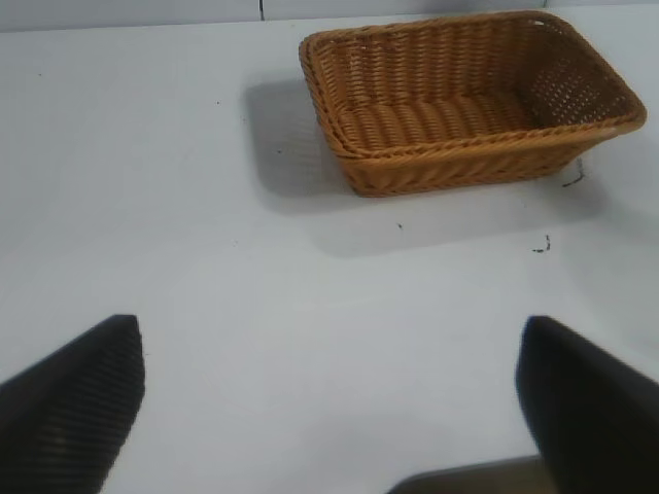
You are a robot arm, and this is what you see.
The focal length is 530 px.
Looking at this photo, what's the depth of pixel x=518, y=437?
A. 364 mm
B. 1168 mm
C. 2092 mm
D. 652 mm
A

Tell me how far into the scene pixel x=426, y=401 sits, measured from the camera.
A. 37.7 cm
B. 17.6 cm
A

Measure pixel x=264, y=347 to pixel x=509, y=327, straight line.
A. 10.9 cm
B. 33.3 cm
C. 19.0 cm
C

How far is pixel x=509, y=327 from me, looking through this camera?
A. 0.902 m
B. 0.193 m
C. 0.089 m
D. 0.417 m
D

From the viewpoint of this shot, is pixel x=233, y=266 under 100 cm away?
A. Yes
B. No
A

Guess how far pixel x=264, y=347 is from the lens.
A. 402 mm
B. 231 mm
A

